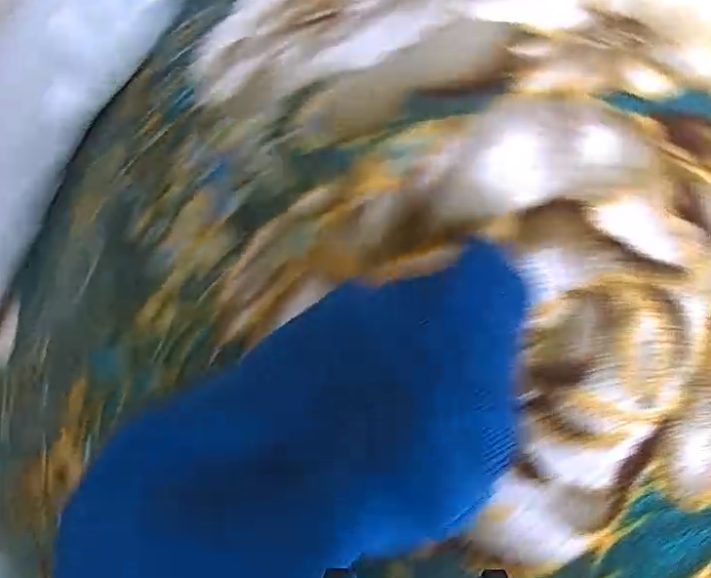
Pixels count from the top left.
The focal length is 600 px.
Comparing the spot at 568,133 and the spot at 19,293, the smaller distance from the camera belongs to the spot at 568,133.
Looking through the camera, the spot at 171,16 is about 0.43 m away.
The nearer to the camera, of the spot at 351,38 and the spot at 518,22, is the spot at 518,22.
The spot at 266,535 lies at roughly 0.17 m from the camera.
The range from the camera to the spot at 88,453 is 0.30 m.
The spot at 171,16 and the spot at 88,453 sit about 0.34 m from each other.
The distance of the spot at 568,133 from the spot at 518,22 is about 0.08 m.
